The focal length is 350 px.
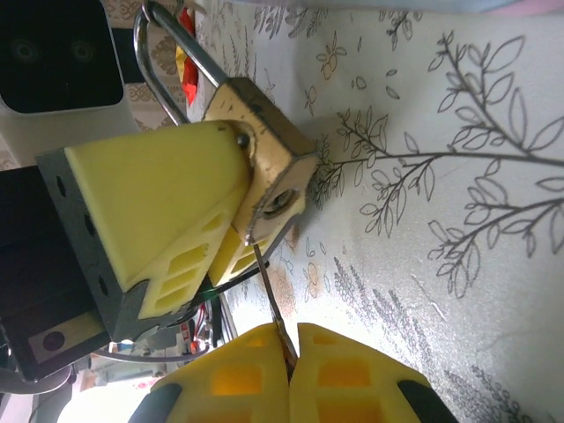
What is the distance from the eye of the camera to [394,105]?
7.7cm

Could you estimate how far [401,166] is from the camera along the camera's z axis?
7.7 centimetres

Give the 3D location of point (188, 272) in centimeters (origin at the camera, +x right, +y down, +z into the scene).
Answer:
(-2.5, 1.6, 9.0)

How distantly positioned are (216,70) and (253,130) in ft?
0.07

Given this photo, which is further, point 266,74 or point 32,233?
point 266,74

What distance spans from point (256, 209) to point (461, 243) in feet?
0.13

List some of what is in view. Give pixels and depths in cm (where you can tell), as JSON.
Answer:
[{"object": "padlock", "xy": [264, 145], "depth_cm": 6.8}, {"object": "thin key", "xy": [267, 286]}]

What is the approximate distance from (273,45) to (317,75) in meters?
0.05

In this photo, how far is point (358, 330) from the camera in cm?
10.1

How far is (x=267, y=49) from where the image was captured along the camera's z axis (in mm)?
159

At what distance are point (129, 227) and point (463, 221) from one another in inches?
2.57

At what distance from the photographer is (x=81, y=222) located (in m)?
0.08

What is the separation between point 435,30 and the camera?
64 millimetres

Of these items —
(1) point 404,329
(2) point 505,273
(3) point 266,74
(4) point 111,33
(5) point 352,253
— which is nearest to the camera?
(2) point 505,273

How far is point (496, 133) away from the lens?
54 mm

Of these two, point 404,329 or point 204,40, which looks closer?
point 404,329

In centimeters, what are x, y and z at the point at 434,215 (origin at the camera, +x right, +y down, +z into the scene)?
(3.0, 0.1, 6.9)

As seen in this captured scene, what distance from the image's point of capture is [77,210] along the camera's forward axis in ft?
0.26
